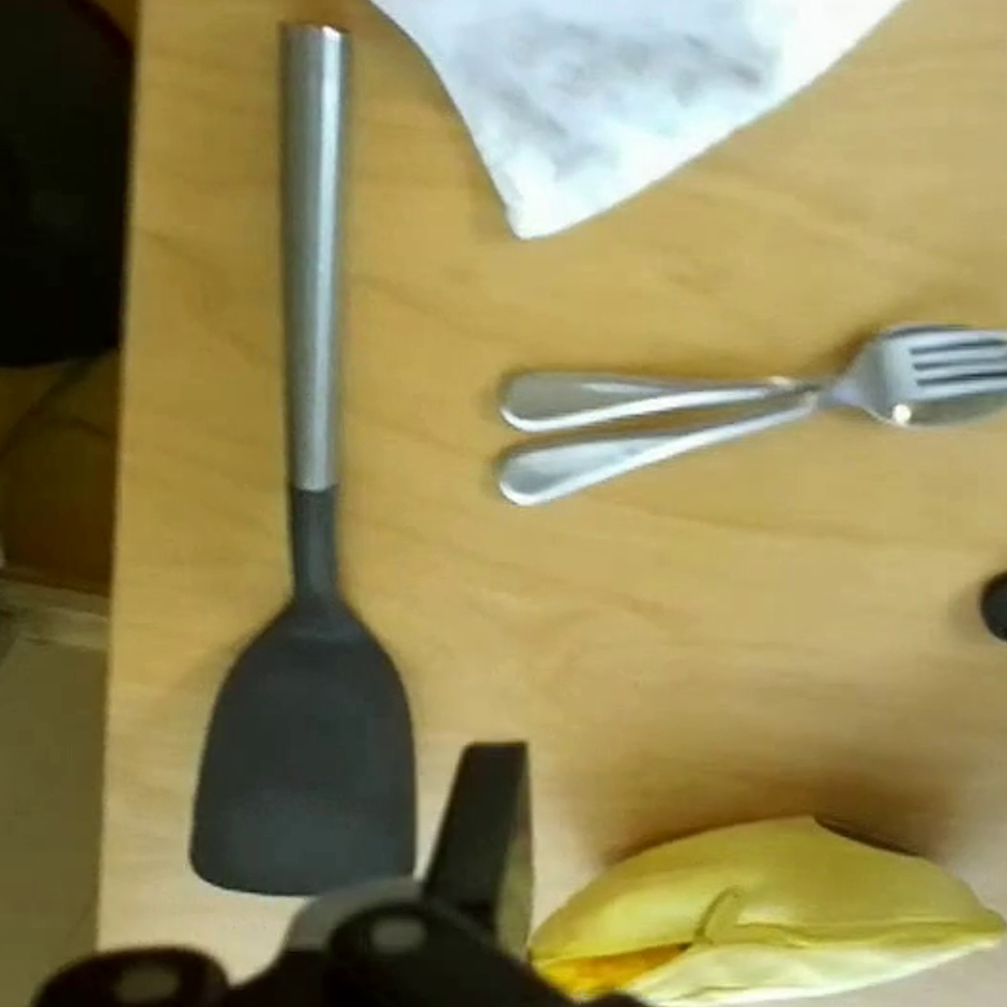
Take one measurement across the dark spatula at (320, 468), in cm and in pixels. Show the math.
True span ≈ 33.3 cm
Endpoints: (300, 893), (341, 32)
Apparent span = √((341 - 300)² + (893 - 32)²) = 862 px
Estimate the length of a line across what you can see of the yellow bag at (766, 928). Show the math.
True span ≈ 7.9 cm
Endpoints: (757, 822), (772, 998)
Apparent span = √((772 - 757)² + (998 - 822)²) = 177 px
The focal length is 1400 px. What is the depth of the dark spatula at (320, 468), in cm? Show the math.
Distance from the camera = focal length · true span / apparent span = 1400 · 33.3 / 862 = 54.1 cm
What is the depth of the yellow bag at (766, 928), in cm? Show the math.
Distance from the camera = focal length · true span / apparent span = 1400 · 7.9 / 177 = 62.5 cm
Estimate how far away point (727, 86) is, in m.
0.448
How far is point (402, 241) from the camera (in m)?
0.496
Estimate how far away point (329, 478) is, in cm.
52.6
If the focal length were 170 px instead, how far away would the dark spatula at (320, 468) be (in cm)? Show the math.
Distance from the camera = focal length · true span / apparent span = 170 · 33.3 / 862 = 6.6 cm
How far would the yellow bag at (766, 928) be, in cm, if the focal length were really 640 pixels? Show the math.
Distance from the camera = focal length · true span / apparent span = 640 · 7.9 / 177 = 28.6 cm
